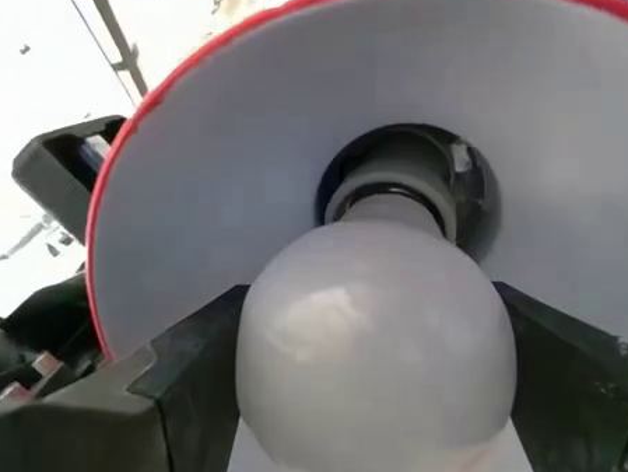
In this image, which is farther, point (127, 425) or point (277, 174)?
point (277, 174)

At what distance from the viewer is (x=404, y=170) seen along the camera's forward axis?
114mm

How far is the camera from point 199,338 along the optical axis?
0.250 feet

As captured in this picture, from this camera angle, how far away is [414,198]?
0.115 meters

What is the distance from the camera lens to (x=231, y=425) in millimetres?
86

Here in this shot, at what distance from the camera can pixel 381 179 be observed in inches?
4.50

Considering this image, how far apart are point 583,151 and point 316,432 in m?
0.094

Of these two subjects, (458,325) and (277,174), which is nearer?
(458,325)

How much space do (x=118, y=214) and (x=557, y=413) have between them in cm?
11.3

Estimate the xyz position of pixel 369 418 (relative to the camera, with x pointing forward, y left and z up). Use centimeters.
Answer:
(7.5, -0.9, -3.0)

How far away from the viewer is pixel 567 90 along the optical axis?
10.2 cm

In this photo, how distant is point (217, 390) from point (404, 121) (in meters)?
0.084

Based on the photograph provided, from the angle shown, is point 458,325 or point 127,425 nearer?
point 127,425

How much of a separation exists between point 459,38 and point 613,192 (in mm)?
57

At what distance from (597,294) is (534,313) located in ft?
0.181

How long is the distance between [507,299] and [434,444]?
0.114ft

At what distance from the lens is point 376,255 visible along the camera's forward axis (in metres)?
0.081

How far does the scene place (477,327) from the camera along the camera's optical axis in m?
0.078

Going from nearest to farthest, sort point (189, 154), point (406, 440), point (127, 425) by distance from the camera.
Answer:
point (127, 425), point (406, 440), point (189, 154)

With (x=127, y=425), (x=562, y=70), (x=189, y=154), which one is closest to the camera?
(x=127, y=425)

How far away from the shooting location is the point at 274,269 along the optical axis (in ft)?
0.288

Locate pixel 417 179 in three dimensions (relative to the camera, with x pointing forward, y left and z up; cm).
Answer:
(11.3, -2.6, 1.4)

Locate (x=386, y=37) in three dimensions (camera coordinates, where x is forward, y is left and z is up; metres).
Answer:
(0.101, -0.017, 0.045)
